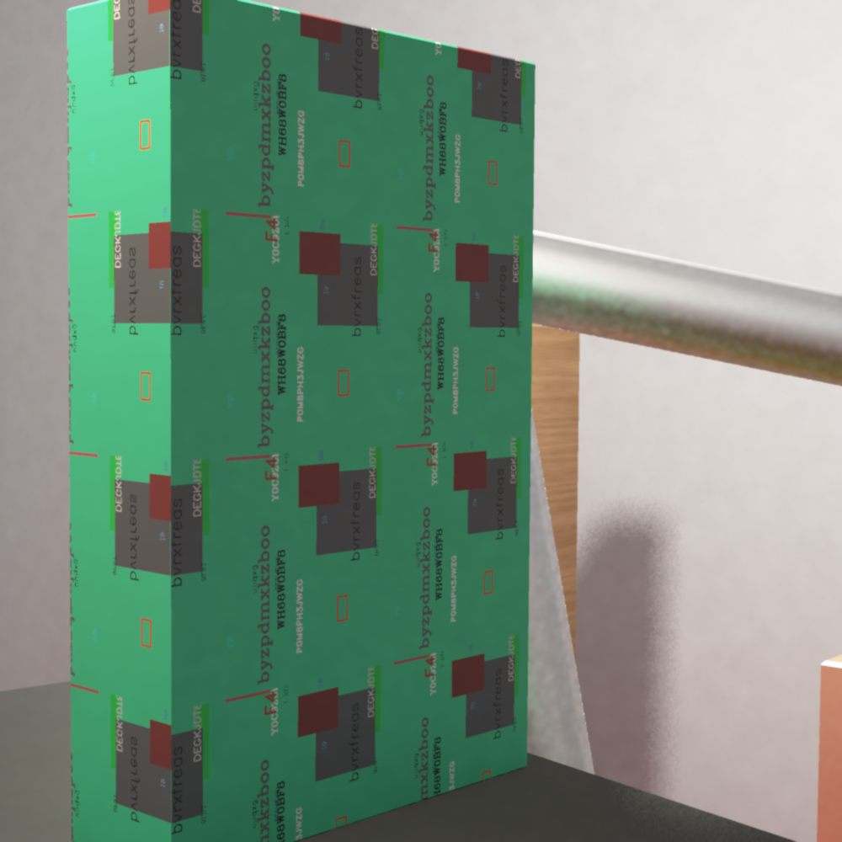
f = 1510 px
(1) Camera-to-box at 293,419 range?
[A] 32 cm
[B] 152 cm
[C] 53 cm
[D] 90 cm
Solution: [C] 53 cm
(2) Kindly provide the distance between the box at 293,419 and pixel 86,515.
[A] 61 cm
[B] 16 cm
[C] 8 cm
[D] 31 cm
Solution: [C] 8 cm
(3) Which object lies further away from the lens, pixel 704,783 or pixel 413,399?
[A] pixel 704,783
[B] pixel 413,399
Solution: [A] pixel 704,783
(4) Quick one: depth of pixel 697,365?
[A] 317 cm
[B] 70 cm
[C] 115 cm
[D] 191 cm
Solution: [A] 317 cm
(5) Which sits further from the lens, pixel 662,628 or pixel 39,158?
[A] pixel 662,628
[B] pixel 39,158
Solution: [B] pixel 39,158
(6) For pixel 757,108 and pixel 86,515, whose distance to the camera is larger?
[A] pixel 757,108
[B] pixel 86,515
Solution: [A] pixel 757,108
(7) Kindly provide the distance between pixel 704,783 and pixel 662,628.
[A] 34 cm
[B] 74 cm
Solution: [A] 34 cm
